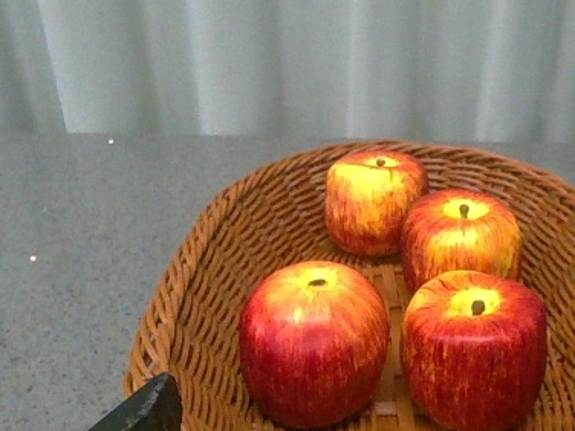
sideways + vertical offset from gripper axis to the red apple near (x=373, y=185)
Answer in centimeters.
0.7 centimetres left / 8.3 centimetres down
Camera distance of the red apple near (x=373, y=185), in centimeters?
37.8 centimetres
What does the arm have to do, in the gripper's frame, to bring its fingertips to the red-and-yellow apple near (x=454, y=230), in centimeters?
3.6 centimetres right / 8.1 centimetres down / 20.9 centimetres forward
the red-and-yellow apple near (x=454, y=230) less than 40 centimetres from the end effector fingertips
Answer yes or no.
Yes
